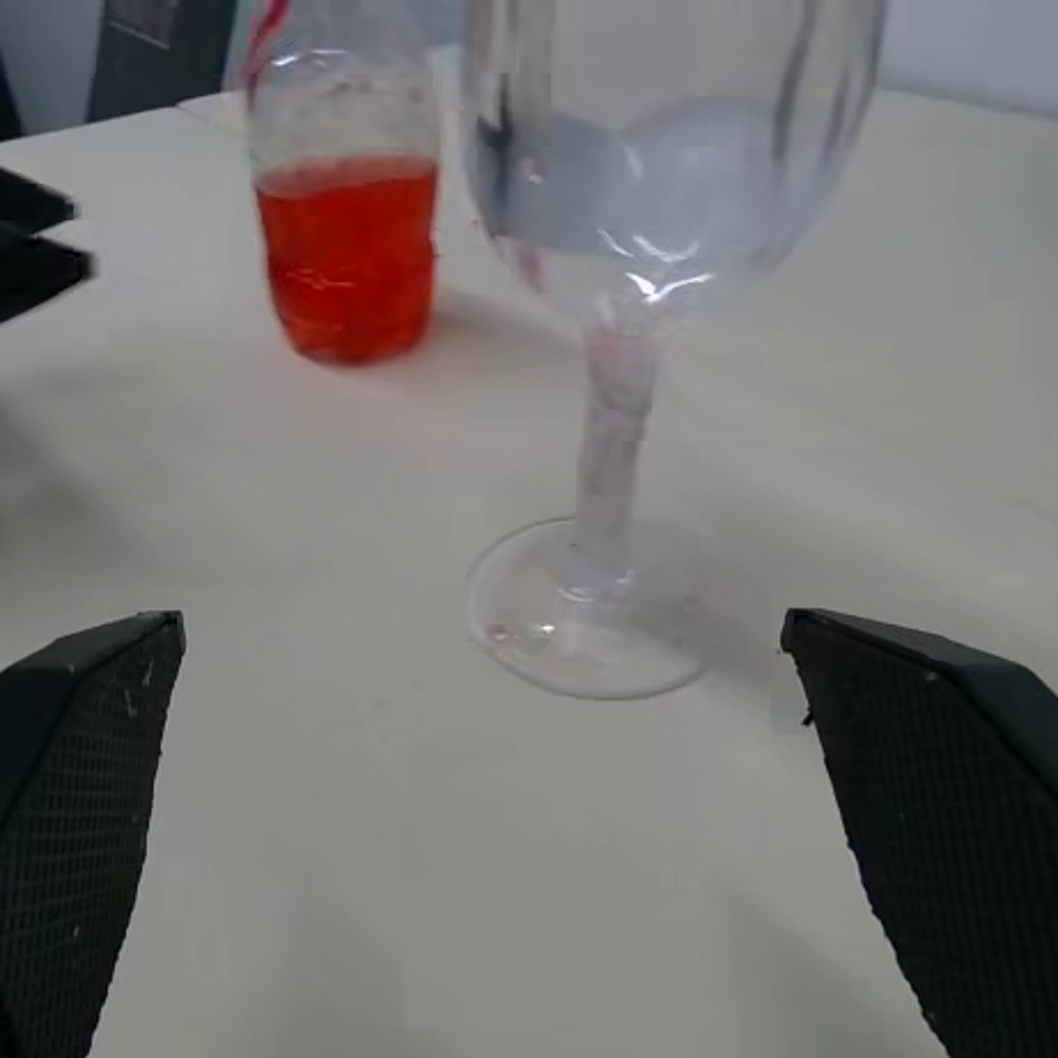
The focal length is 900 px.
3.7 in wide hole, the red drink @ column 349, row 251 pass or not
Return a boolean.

true

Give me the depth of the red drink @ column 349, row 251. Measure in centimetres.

31.6 cm, roughly.

